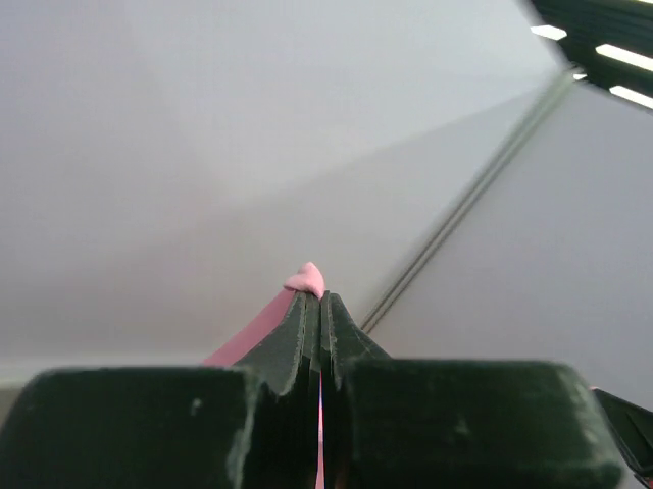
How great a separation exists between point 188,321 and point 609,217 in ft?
2.846

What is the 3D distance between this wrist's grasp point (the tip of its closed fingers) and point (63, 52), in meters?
0.462

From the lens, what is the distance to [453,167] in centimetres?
90.1

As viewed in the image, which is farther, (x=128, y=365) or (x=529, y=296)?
(x=529, y=296)

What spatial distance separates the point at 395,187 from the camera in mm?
848

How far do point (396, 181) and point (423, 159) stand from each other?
0.073 metres

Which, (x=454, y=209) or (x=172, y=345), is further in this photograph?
(x=454, y=209)

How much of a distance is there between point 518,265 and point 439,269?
0.197 meters

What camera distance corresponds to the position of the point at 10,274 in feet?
1.833

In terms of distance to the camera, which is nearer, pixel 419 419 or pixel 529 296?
pixel 419 419

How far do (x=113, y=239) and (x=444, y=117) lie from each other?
2.075 ft

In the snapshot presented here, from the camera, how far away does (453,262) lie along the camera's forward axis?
3.291 feet

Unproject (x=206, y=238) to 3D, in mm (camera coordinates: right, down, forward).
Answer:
(-208, -14, 689)

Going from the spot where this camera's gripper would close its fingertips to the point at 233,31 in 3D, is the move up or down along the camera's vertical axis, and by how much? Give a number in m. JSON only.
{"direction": "up", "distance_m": 0.291}

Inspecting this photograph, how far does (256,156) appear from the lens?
2.081 ft

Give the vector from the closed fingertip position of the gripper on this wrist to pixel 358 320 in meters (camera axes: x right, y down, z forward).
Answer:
(0.091, 0.190, 0.987)

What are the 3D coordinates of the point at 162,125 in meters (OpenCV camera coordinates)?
(-0.220, -0.162, 0.532)

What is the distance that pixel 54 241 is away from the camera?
55.9cm

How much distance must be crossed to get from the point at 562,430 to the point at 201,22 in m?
0.557

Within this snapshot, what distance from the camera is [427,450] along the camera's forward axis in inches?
1.18

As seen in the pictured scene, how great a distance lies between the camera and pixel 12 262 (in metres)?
0.550

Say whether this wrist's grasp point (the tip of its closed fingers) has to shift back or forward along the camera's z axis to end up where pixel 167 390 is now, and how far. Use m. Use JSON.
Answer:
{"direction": "back", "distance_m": 0.117}

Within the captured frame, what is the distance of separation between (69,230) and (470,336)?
2.719 ft

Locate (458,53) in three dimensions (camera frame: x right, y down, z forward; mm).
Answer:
(231, -341, 700)

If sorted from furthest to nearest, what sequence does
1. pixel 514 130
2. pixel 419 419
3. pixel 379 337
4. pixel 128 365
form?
1. pixel 379 337
2. pixel 514 130
3. pixel 128 365
4. pixel 419 419

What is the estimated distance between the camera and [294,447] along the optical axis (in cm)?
6.3

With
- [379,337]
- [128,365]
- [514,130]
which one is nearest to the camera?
[128,365]
